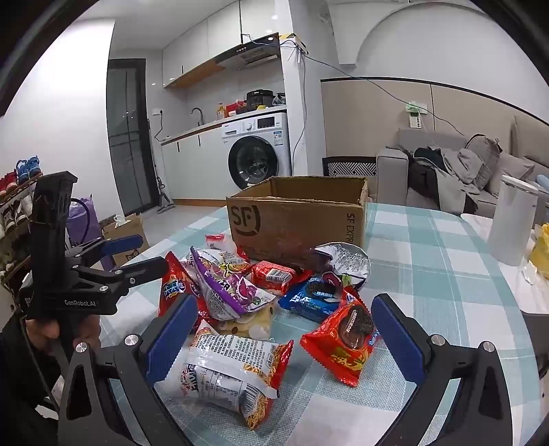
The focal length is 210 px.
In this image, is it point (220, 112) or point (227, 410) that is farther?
point (220, 112)

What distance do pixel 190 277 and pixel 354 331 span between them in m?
0.191

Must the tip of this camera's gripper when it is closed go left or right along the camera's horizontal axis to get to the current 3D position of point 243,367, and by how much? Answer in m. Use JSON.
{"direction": "left", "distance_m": 0.032}

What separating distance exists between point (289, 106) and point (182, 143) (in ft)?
5.030

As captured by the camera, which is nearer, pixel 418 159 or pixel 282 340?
pixel 282 340

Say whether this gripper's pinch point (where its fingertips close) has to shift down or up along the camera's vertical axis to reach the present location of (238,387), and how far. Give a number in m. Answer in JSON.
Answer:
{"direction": "down", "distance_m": 0.071}

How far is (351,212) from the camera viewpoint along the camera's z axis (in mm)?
253

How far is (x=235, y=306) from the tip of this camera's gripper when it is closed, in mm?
73

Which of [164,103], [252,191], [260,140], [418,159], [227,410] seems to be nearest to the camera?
[227,410]

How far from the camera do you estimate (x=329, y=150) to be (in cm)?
243.8

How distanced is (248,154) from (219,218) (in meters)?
1.592

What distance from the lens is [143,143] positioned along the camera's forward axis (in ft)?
7.471

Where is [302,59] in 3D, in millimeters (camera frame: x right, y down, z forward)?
(176, -1769, 1527)

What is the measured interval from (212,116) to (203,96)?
43.4 centimetres

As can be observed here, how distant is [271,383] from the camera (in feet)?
0.491

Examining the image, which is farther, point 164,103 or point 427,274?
point 164,103

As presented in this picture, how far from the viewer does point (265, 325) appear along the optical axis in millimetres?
214

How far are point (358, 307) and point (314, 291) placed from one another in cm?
6.6

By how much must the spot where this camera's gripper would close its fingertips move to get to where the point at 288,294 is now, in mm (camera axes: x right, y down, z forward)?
(4, 33, 123)

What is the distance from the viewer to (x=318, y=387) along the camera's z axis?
0.512ft

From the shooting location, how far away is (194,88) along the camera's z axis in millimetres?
2678

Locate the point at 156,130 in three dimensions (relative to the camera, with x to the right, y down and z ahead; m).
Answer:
(-1.902, -1.593, 2.428)

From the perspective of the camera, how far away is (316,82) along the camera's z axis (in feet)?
6.356

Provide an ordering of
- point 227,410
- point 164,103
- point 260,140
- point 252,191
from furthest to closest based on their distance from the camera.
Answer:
point 164,103, point 260,140, point 252,191, point 227,410

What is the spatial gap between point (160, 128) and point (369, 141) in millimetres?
2952

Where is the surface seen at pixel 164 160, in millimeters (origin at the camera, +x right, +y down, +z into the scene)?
(-1794, -1157, 2625)

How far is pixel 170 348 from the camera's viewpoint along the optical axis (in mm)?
75
